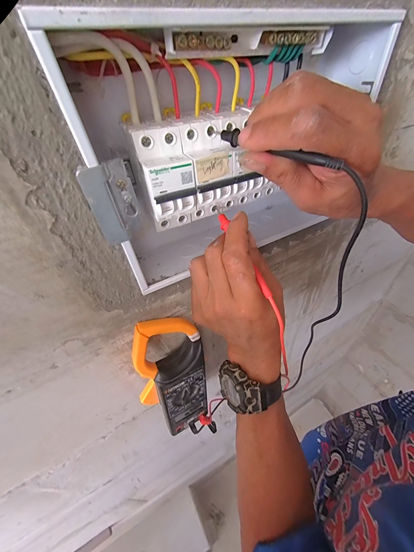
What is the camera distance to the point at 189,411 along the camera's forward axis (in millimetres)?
357

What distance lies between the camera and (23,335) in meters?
0.202

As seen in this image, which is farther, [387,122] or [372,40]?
[387,122]

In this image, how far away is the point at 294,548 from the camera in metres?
0.223

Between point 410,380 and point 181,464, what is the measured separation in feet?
2.768

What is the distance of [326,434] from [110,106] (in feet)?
1.942

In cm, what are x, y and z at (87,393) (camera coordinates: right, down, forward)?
(-14.6, 14.6, 29.5)

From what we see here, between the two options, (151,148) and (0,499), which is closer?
(151,148)

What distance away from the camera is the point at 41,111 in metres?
0.128

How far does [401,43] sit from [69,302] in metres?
0.388

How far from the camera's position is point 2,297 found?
0.582 feet

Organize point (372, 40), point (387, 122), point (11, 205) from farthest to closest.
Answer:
point (387, 122) → point (372, 40) → point (11, 205)

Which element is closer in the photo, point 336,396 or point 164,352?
point 164,352

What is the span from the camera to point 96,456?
40.7 centimetres

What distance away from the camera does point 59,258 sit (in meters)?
0.178

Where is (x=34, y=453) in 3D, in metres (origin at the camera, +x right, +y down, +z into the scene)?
(-0.222, 0.230, 0.316)

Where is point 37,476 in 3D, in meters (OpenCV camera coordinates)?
(-0.245, 0.292, 0.356)

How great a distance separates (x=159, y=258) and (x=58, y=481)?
1.353ft

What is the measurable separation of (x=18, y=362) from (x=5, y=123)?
19.4 centimetres

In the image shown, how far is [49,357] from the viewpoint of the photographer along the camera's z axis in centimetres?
23.0

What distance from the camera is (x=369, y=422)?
1.169ft

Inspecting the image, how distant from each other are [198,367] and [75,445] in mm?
227

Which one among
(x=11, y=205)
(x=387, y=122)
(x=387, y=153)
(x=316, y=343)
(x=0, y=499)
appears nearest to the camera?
(x=11, y=205)
